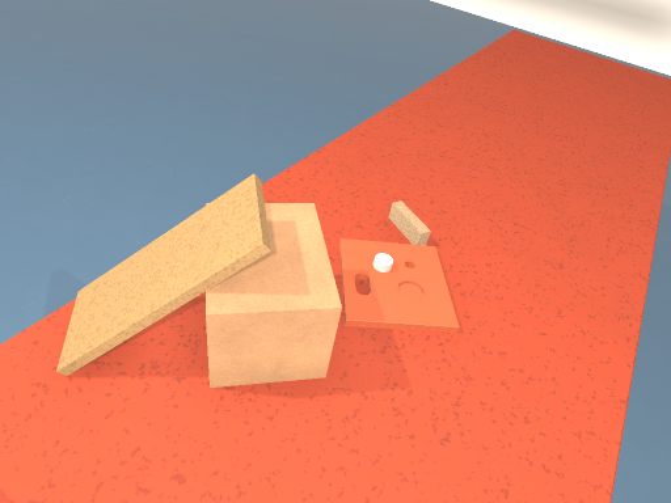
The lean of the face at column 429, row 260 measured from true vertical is 90 deg.
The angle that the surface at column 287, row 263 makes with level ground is 0 deg.
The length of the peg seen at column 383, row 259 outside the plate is 1 cm.
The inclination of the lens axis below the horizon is 41 deg.
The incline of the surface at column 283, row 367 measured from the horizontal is 90 deg.
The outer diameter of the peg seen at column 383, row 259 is 2 cm.
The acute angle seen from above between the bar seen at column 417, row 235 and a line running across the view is 62 deg.
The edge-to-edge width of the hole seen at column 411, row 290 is 3 cm.
